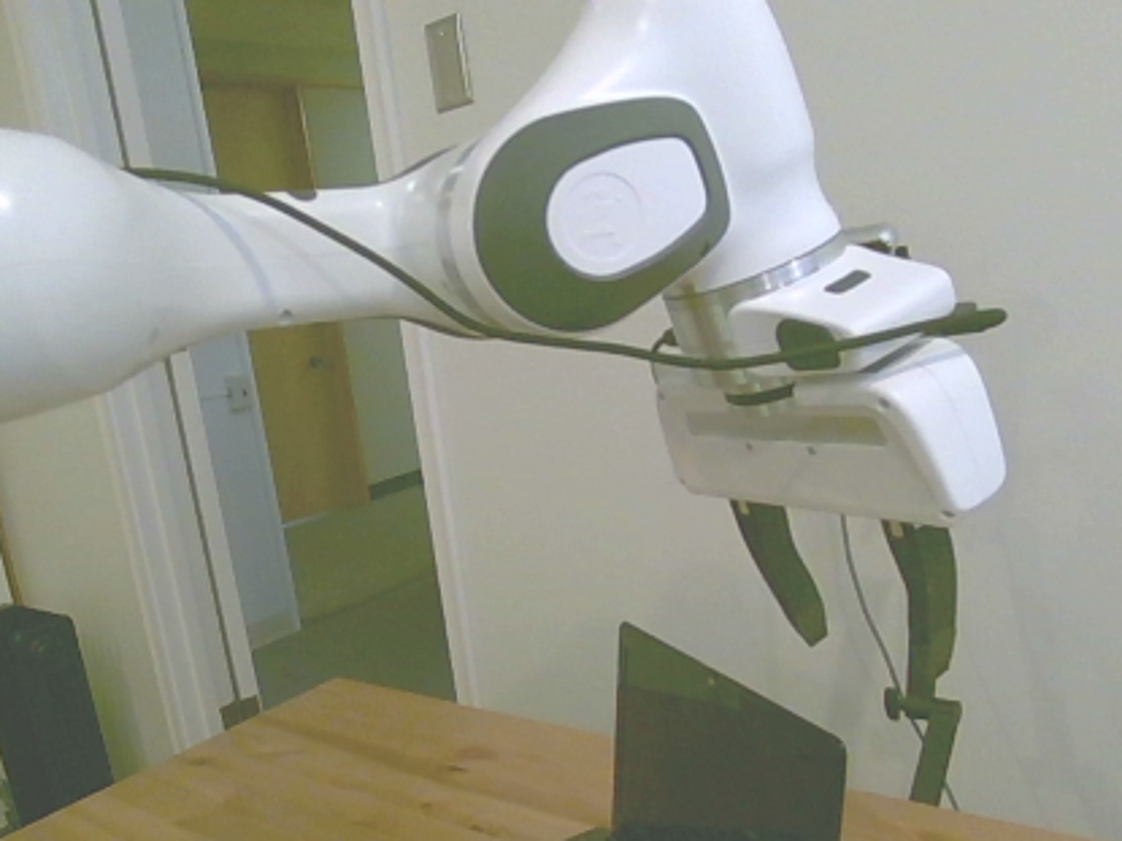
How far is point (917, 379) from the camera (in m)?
0.42
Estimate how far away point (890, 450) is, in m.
0.45
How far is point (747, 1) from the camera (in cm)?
42.9
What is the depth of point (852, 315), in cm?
42.2
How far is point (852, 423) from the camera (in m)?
0.47
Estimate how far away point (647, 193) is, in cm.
41.1
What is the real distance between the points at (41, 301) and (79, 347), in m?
0.02
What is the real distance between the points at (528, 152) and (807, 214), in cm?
13.2
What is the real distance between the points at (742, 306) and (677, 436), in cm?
13.5
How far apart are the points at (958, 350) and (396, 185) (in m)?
0.27
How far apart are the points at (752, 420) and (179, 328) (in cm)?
27.4
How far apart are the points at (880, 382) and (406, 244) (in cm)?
22.1
